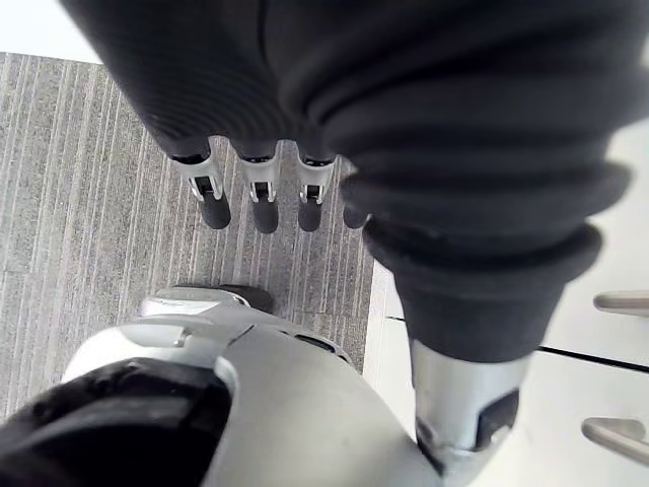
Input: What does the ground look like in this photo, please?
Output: Grey, streaky flooring
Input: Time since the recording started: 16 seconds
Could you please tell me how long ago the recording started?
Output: The recording started 16 seconds ago.
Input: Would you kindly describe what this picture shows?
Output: A close-up looking down past a black and silver robotic hand, with a glossy silver and black robot part below, a grey streaked floor, and white fronts with metallic handles on the right.
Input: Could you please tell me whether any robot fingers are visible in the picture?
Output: Yes, there are.
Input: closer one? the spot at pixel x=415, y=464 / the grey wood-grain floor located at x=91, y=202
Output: The spot at pixel x=415, y=464
